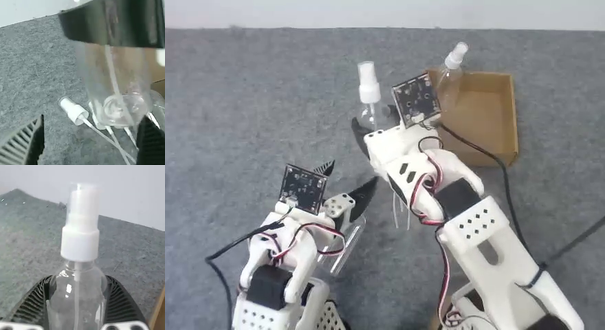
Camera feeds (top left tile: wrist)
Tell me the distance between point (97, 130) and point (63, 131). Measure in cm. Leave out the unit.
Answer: 4.0
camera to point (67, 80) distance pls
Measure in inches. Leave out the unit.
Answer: 12.0
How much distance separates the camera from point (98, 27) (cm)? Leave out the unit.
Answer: 10.8
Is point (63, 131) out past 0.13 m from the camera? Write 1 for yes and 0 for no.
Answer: 1
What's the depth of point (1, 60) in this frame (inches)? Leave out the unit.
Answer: 13.4
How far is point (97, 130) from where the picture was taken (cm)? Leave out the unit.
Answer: 25.5
